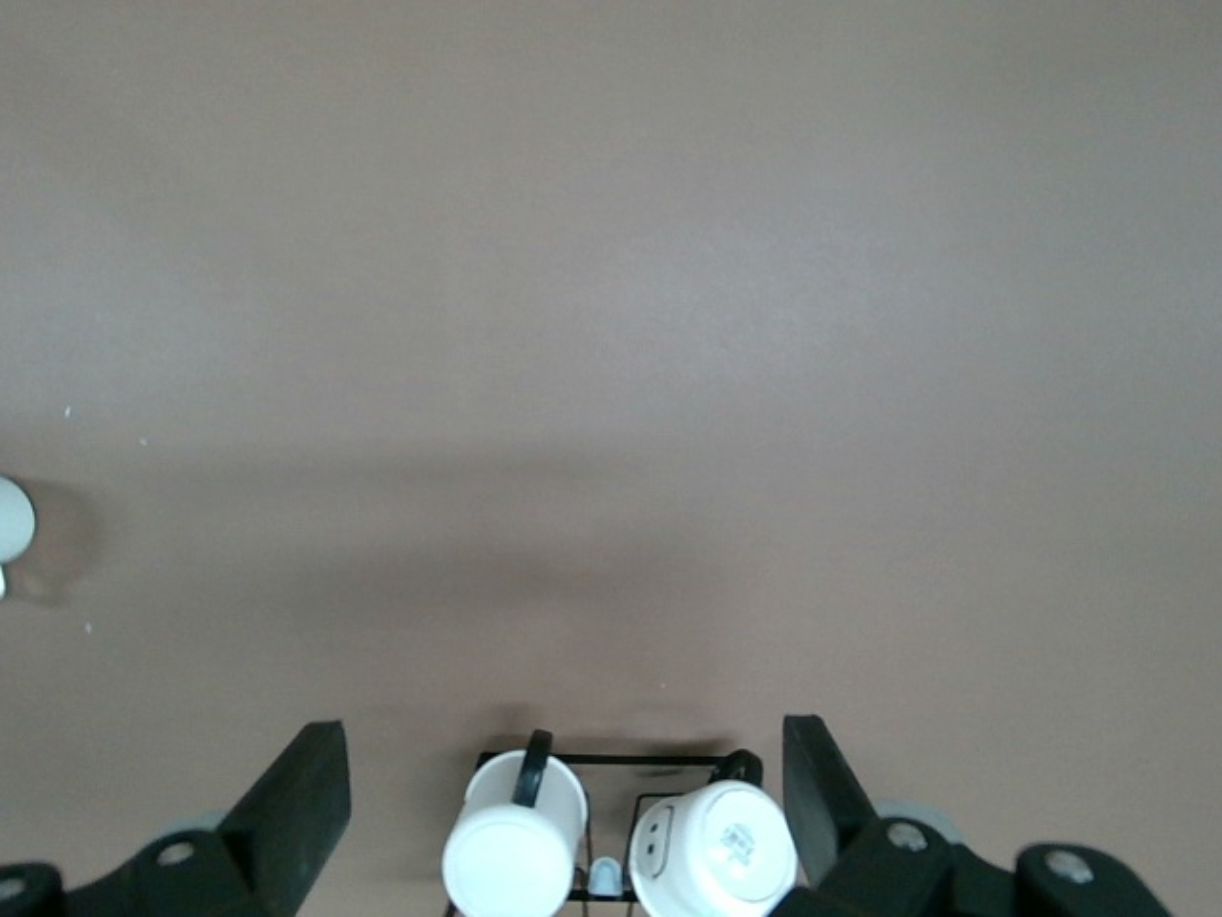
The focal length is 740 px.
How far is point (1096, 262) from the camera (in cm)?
57.1
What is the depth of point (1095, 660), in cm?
61.1
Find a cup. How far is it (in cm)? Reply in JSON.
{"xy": [510, 849], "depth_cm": 48.1}
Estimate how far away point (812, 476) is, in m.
0.598
